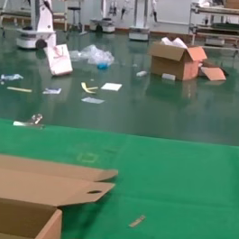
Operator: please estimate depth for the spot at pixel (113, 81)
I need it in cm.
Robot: 437.2 centimetres
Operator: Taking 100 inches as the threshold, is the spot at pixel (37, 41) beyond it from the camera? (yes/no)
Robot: Yes
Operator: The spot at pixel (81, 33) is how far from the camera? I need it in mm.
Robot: 7248 millimetres
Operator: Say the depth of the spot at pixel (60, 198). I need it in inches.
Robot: 21.4 inches
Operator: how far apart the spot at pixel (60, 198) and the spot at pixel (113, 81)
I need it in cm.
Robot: 387.2 centimetres
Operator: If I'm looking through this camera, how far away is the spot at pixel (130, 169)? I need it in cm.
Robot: 72.0 centimetres
